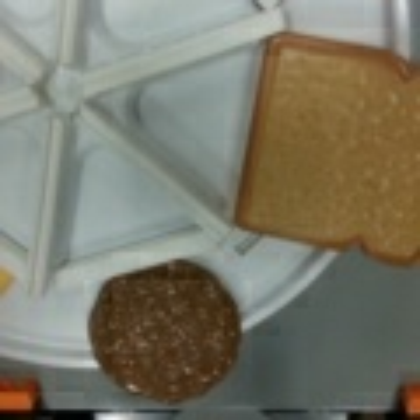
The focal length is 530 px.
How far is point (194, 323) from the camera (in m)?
0.253
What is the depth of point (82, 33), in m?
0.202
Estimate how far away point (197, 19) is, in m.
0.208
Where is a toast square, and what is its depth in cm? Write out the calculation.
Location: (327, 148)
Edge pixels: (324, 248), (361, 48)
Apparent span = sqrt((361 - 324)^2 + (248 - 48)^2) = 203 px
Actual span: about 8.0 cm
Depth = focal length * actual span / apparent span = 530 * 8.0 / 203 = 20.9 cm
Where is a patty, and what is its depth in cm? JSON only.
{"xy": [166, 330], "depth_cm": 25.5}
